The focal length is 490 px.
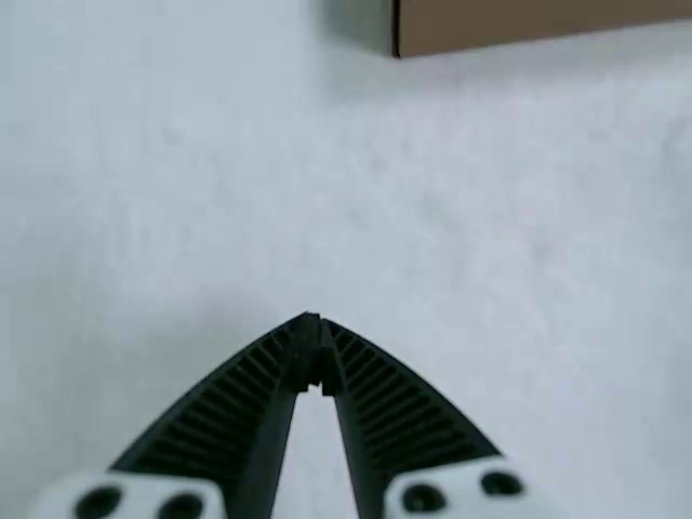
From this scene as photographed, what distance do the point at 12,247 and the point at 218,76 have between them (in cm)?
11.1

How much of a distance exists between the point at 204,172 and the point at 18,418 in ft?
0.371

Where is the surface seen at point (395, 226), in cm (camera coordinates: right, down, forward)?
(1.9, -1.2, 18.6)

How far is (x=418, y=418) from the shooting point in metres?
0.093

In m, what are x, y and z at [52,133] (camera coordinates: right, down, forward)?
(-0.128, -0.055, 0.214)

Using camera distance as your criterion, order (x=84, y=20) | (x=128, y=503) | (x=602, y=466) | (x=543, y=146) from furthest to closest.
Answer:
(x=84, y=20)
(x=543, y=146)
(x=602, y=466)
(x=128, y=503)

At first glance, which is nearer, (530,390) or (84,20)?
(530,390)

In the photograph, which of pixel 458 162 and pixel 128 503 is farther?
pixel 458 162

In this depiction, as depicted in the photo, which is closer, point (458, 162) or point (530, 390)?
point (530, 390)

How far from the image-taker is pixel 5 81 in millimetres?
225

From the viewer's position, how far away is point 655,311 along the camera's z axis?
0.547 feet

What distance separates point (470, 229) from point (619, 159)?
64 mm

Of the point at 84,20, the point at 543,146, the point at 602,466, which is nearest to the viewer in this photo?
the point at 602,466

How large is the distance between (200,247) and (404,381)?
0.115m

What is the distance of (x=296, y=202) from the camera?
0.633ft

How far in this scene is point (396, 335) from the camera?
0.564ft

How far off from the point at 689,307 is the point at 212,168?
18.3 centimetres

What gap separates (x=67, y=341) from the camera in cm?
18.3

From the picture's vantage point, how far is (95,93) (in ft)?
0.717

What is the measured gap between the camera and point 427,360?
0.168m

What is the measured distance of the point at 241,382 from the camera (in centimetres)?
10.5

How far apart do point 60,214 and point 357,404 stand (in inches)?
6.52

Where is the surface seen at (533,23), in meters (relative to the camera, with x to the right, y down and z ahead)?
(0.077, -0.097, 0.202)
